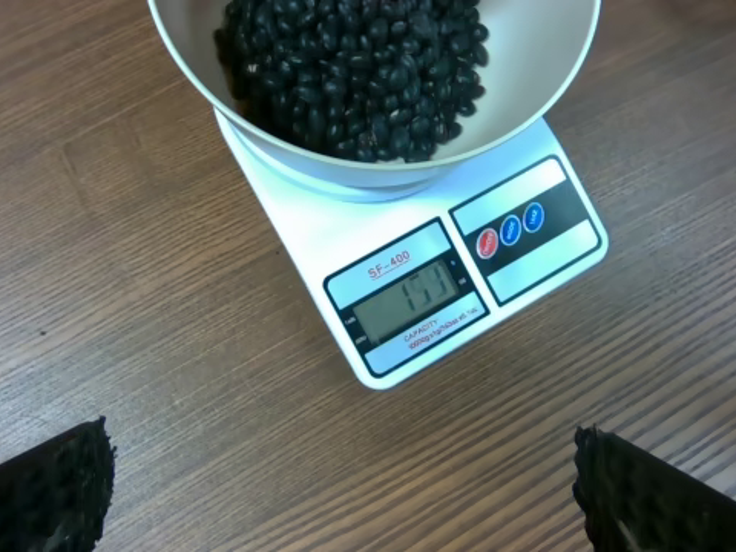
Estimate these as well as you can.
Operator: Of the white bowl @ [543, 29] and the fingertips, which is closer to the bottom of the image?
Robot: the fingertips
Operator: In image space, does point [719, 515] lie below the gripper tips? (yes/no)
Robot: yes
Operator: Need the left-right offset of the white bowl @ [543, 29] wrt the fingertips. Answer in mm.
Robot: right by 80 millimeters
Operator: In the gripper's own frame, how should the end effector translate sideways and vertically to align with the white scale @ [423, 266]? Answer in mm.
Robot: right by 34 millimeters; down by 32 millimeters
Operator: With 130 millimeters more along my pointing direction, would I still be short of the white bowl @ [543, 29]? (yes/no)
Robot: yes
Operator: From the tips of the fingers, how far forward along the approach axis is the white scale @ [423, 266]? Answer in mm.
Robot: ~154 millimeters
